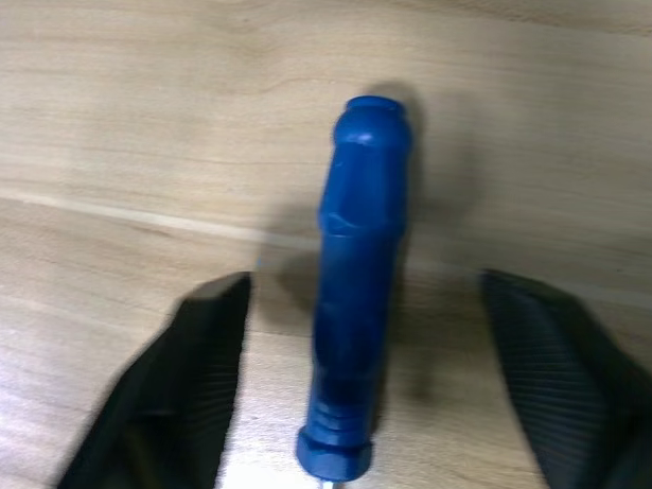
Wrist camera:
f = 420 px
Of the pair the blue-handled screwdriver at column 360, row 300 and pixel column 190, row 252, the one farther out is pixel column 190, row 252.
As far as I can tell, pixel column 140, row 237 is 0.12 metres from the camera.
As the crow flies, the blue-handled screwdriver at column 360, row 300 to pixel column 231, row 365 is 0.03 metres.
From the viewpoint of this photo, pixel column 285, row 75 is 0.12 metres away.
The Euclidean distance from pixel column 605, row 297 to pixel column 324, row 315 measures 0.07 metres.
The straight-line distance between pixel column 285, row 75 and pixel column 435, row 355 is 0.09 metres.
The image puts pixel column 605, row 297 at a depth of 0.10 metres.
